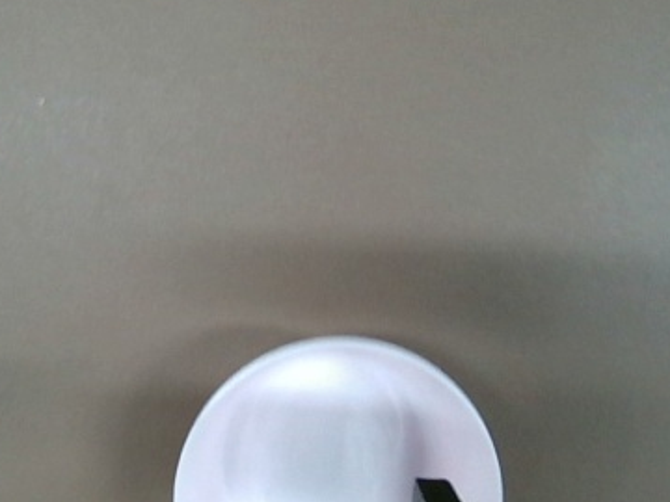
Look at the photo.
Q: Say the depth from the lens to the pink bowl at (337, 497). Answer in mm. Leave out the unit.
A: 303
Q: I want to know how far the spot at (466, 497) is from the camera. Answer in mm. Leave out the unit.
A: 284
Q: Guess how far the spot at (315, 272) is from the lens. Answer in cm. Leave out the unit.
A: 30.1
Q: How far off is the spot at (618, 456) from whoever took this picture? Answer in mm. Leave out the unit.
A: 323
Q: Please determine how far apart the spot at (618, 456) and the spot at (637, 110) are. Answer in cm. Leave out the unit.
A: 14.6
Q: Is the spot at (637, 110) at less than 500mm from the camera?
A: yes
